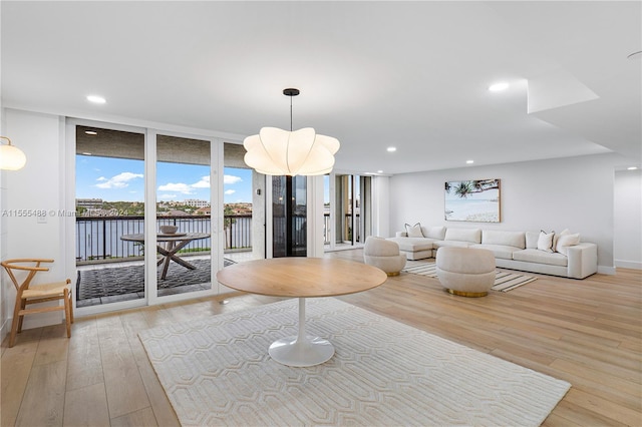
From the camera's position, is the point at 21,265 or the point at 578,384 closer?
the point at 578,384

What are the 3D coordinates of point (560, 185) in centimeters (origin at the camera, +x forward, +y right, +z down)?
(626, 500, -58)

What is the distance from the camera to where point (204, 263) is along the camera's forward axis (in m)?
4.56

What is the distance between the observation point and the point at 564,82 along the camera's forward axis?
246 centimetres

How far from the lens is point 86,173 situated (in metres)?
3.79

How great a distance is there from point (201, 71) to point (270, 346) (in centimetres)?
237

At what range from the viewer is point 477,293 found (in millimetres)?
4207

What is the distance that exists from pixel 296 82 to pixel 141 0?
1262 mm

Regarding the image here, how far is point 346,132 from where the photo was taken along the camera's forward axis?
4.38 meters

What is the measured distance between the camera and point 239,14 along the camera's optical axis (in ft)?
5.40

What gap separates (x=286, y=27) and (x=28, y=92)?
2662 mm

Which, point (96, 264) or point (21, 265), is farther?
point (96, 264)

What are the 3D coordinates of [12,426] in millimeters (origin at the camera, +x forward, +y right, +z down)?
(1673, -1721, 1189)

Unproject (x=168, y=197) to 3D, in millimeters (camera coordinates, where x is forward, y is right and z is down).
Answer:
(4008, -2045, -208)

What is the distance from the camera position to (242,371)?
2.27 metres

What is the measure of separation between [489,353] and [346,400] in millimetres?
1417

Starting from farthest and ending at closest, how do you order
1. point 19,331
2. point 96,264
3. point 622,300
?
point 96,264, point 622,300, point 19,331

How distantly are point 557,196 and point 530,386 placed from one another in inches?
225

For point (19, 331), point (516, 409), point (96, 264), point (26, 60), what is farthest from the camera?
point (96, 264)

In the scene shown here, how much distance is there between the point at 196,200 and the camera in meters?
4.20

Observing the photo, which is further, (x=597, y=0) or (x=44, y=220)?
(x=44, y=220)

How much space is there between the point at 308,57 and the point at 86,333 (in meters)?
3.32

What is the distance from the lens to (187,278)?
4715 mm
